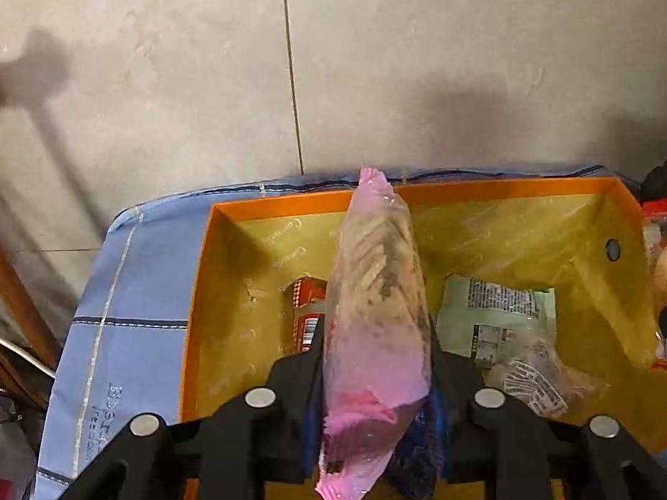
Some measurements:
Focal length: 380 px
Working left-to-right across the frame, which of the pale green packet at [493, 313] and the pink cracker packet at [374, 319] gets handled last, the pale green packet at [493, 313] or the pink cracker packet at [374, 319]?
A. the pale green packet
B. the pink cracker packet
A.
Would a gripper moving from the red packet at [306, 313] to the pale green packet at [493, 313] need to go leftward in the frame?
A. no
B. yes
A.
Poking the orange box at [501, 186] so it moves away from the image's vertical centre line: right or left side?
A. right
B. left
B.
